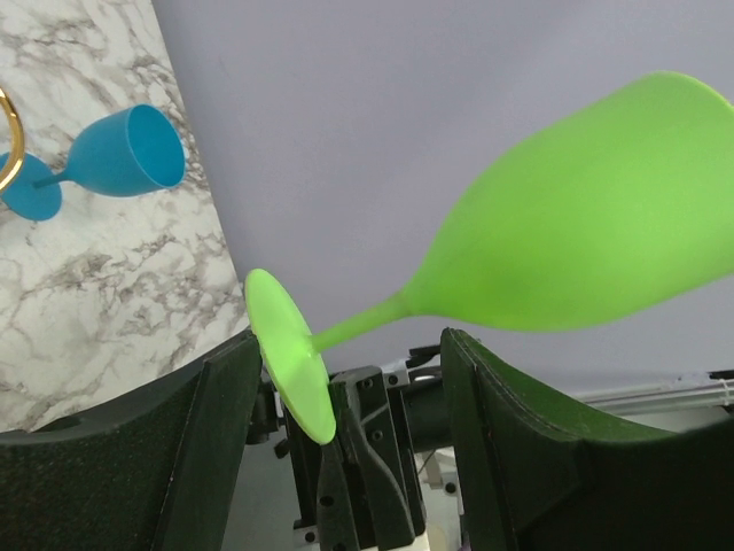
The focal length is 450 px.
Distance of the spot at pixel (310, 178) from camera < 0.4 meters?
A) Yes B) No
B)
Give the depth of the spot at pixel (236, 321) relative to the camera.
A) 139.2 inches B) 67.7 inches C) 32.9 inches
C)
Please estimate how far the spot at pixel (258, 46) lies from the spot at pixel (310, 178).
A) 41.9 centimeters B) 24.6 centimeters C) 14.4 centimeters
B)
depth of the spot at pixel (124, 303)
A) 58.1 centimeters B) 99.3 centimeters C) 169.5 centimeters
A)
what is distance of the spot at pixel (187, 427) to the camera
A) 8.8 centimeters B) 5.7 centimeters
A)
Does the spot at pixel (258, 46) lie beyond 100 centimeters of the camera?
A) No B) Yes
A)
